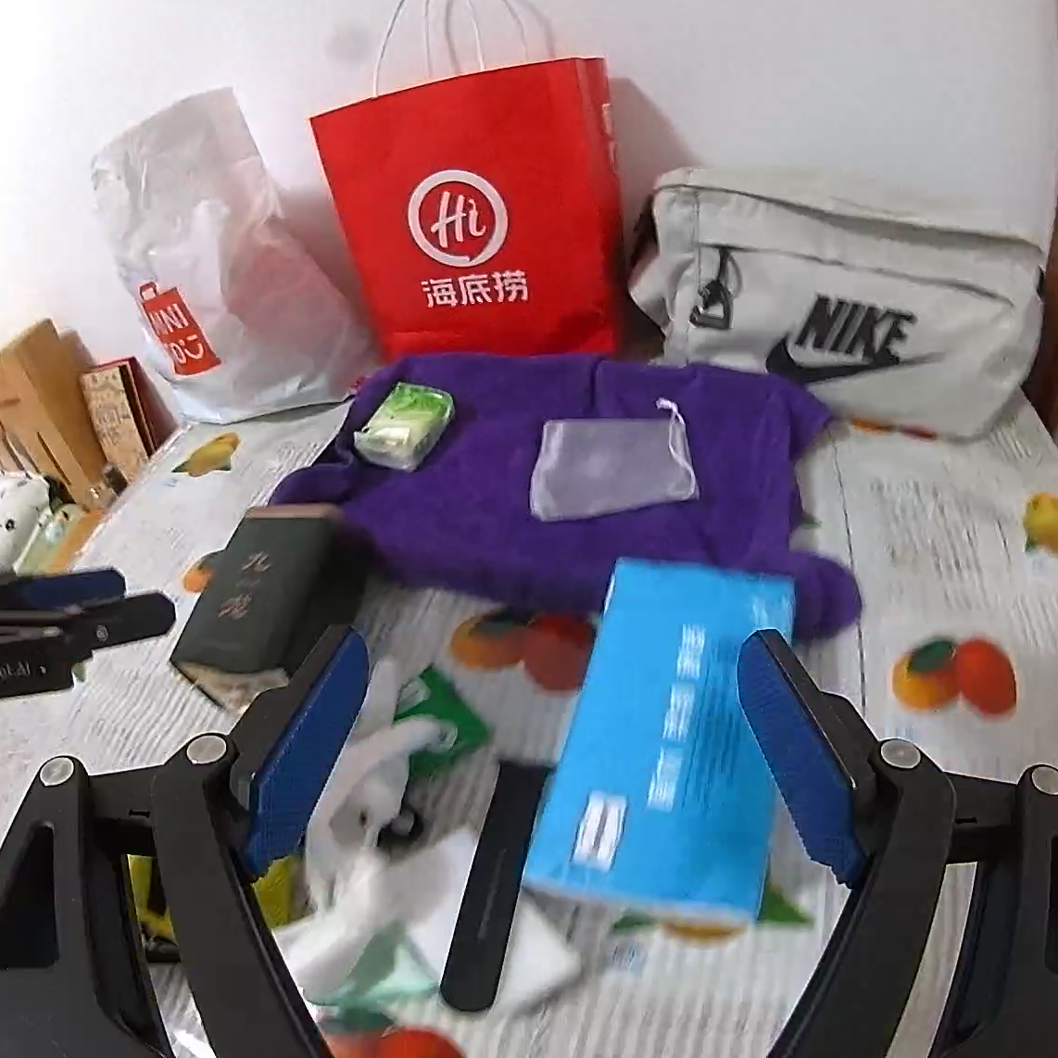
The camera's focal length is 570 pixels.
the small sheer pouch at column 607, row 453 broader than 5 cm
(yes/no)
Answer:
Yes.
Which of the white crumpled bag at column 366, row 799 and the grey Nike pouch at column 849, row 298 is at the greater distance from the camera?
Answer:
The grey Nike pouch is the farther one.
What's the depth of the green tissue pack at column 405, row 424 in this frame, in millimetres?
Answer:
Roughly 434 mm.
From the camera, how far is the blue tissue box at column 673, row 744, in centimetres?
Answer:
Roughly 19.8 cm from the viewpoint.
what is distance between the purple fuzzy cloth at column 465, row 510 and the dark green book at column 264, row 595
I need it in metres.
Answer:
It's about 0.152 m.
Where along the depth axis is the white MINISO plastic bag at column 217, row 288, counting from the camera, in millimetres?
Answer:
Around 402 mm.
